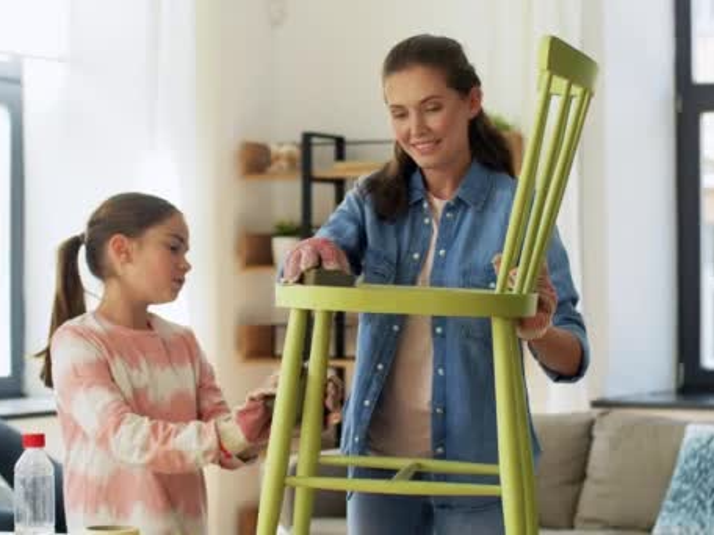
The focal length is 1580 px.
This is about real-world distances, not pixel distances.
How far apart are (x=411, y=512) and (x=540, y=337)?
35cm

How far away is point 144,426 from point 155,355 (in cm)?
24

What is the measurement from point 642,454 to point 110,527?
3.40 meters

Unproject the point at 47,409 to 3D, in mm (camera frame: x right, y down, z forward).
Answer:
(-1117, 512, 5737)

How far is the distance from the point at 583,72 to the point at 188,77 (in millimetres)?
4167

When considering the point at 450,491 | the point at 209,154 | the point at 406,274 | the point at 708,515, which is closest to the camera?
the point at 450,491

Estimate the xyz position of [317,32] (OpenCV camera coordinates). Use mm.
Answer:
(-164, -968, 6513)

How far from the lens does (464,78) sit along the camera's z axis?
6.90 ft

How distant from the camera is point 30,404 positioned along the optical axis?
5827 millimetres

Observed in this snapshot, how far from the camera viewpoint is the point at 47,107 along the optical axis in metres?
6.02

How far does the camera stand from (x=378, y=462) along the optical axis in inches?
77.2

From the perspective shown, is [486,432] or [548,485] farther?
[548,485]

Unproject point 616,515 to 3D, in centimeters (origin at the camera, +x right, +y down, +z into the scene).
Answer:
(87, 83, 532)

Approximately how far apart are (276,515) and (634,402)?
14.0 feet

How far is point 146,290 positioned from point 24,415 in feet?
10.6

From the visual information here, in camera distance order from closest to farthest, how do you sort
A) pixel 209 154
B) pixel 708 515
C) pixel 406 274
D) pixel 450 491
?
pixel 450 491, pixel 406 274, pixel 708 515, pixel 209 154

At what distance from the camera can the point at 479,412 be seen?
6.94 feet

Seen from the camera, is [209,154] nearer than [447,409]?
No

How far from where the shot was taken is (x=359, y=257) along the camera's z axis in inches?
86.7

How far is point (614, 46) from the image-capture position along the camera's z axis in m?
6.13

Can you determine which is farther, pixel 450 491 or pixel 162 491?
pixel 162 491

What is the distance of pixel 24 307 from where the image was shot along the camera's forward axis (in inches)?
241

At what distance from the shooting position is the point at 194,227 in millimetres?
5943
